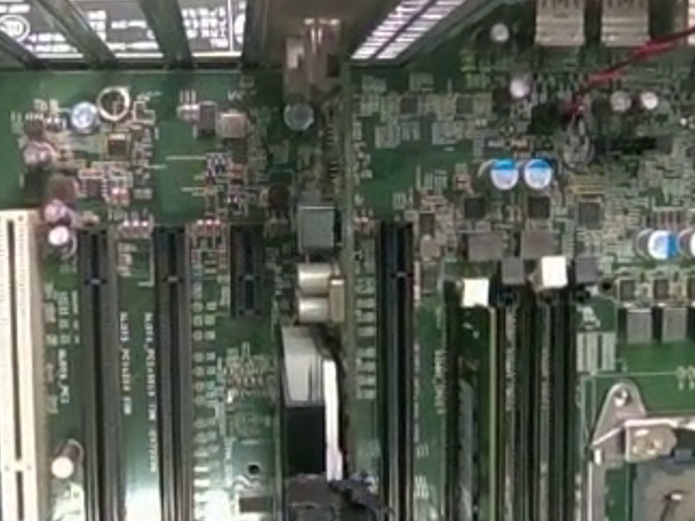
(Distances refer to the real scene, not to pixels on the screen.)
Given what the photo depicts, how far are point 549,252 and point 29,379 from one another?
146mm

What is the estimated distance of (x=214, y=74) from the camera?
0.753 ft

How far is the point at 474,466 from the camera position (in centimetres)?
24.6

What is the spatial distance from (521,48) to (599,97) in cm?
2.7

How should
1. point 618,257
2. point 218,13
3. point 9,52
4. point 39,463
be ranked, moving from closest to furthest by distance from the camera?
1. point 218,13
2. point 9,52
3. point 39,463
4. point 618,257

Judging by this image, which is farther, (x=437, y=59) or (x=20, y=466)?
(x=437, y=59)

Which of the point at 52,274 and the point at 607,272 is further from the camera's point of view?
the point at 607,272

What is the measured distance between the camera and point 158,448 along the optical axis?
0.234 meters

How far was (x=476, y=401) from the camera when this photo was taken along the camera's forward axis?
243mm

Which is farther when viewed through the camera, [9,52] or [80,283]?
[80,283]

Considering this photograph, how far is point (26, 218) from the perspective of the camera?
0.703ft

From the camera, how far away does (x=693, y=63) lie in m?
0.243

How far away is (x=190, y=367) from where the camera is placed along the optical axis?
0.233 meters

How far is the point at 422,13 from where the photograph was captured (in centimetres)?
17.0

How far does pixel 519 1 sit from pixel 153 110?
0.332ft

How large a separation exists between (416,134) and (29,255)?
0.360ft

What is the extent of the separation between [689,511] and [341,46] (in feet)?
0.557

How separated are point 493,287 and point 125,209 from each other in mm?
102

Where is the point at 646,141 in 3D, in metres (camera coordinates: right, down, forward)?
(0.081, -0.033, 0.236)

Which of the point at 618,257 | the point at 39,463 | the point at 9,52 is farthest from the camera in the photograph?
the point at 618,257

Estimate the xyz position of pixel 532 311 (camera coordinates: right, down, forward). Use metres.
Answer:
(0.051, 0.014, 0.239)

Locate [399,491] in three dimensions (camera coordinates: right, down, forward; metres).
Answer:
(0.014, 0.065, 0.242)

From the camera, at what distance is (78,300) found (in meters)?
0.227
